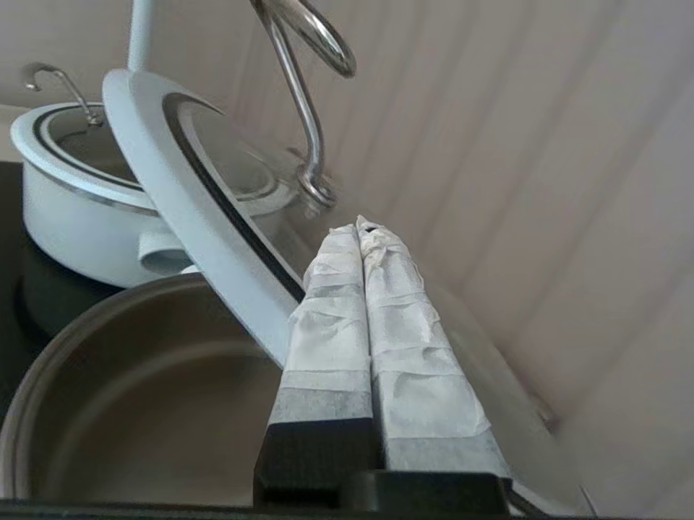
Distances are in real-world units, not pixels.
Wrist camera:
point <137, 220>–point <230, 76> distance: 59.9 cm
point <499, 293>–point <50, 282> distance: 46.5 cm
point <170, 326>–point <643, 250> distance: 36.7 cm
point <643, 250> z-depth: 35.0 cm
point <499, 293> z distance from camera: 45.0 cm
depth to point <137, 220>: 46.3 cm
